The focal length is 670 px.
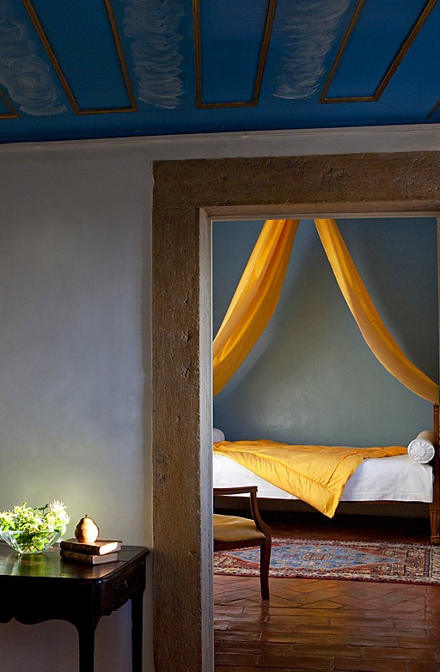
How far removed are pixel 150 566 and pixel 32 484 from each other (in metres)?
0.62

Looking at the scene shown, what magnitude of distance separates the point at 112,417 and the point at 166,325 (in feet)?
1.49

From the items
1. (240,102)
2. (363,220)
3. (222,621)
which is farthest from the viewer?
(363,220)

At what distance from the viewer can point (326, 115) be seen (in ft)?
8.66

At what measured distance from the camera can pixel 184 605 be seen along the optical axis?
271cm

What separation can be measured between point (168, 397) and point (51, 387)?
1.74 feet

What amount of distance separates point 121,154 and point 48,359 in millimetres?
937

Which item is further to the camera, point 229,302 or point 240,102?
point 229,302

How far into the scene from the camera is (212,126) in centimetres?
276

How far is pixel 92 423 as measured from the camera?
2.85 m

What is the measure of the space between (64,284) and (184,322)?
57 cm

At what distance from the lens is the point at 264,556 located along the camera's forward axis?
4.19 m

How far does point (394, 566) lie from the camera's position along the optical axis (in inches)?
193

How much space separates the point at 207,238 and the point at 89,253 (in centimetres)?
51

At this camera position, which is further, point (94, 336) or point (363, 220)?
point (363, 220)

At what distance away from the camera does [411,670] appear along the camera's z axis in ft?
10.3

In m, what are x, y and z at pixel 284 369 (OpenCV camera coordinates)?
(0.73, 0.37, 7.47)

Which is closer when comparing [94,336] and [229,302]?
[94,336]

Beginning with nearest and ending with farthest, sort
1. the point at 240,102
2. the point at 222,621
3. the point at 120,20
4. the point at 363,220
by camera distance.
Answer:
the point at 120,20 < the point at 240,102 < the point at 222,621 < the point at 363,220

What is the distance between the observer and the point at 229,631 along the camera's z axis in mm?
3758

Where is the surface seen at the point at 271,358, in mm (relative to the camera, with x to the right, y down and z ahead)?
(588, 257, 7507)

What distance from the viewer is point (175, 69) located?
237cm

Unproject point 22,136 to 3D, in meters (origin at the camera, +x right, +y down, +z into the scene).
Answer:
(-0.85, -0.86, 2.90)
